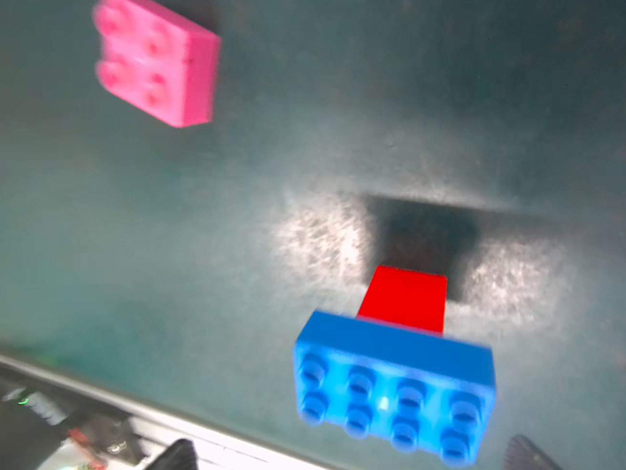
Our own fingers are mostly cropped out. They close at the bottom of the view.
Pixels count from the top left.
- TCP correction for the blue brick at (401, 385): Right by 19 mm, then up by 12 mm
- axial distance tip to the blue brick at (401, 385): 16 mm
